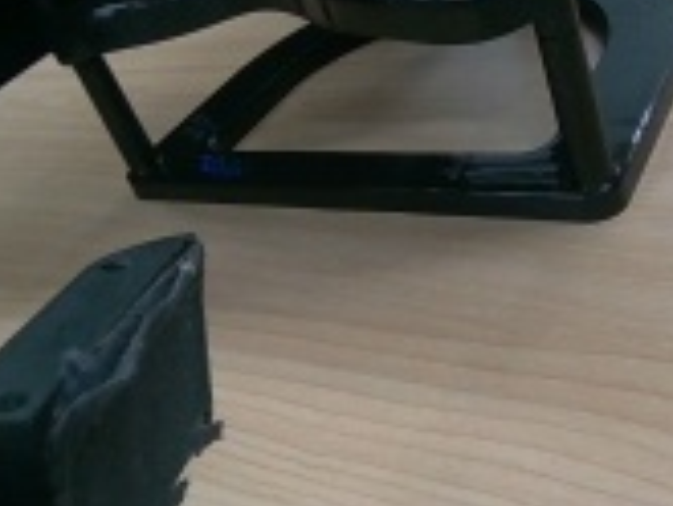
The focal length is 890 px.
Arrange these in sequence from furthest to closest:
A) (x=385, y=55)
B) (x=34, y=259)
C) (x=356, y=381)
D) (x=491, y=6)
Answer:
(x=385, y=55) → (x=34, y=259) → (x=356, y=381) → (x=491, y=6)

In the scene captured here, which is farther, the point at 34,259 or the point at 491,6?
the point at 34,259

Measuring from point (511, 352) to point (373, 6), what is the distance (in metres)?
0.129

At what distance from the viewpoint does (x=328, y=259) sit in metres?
0.378

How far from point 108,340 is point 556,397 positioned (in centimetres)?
21.7

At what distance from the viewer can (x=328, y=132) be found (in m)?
0.467

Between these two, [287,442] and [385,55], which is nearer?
[287,442]

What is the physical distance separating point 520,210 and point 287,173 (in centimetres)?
12.4

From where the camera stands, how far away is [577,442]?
0.258 m

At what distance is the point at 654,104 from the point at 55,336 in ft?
1.079

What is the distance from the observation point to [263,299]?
373 millimetres

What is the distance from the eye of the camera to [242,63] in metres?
0.583

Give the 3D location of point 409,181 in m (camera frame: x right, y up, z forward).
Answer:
(0.033, 0.031, 0.381)

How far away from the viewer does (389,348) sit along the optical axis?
0.320 meters

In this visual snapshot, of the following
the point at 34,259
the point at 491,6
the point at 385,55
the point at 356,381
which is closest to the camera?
the point at 491,6

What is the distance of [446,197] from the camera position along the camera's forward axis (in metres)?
0.366

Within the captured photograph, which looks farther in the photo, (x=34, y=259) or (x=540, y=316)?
(x=34, y=259)

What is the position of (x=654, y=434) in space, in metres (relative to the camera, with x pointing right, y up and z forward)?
(0.093, -0.053, 0.249)

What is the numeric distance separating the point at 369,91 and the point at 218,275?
5.84 inches

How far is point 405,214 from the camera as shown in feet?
1.253

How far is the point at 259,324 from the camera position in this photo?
1.182ft

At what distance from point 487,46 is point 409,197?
14.2 centimetres

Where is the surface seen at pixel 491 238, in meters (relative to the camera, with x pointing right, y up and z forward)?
(0.062, 0.006, 0.346)
